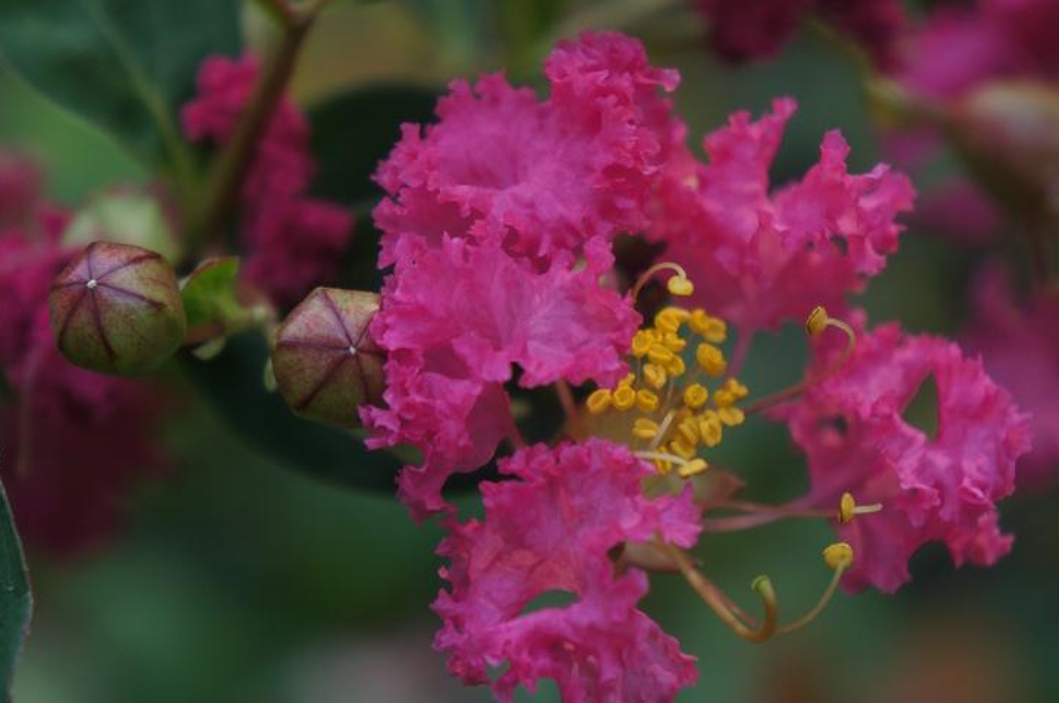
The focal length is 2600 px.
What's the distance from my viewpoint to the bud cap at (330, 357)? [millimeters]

131

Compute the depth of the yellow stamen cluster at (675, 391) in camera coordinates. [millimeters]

144

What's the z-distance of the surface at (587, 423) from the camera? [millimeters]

141

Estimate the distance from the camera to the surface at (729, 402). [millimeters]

143

